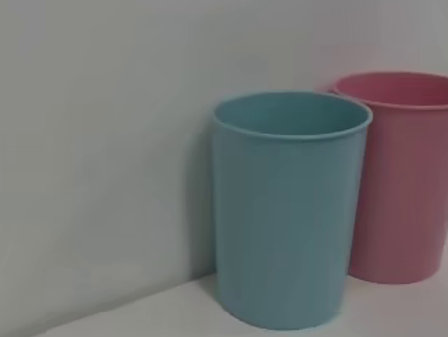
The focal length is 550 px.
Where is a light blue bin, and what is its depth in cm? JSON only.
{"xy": [285, 190], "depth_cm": 52.5}
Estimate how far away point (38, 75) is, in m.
0.505
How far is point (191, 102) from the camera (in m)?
0.591
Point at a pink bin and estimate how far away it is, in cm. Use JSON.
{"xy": [416, 144], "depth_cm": 58.5}
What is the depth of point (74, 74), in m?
0.521
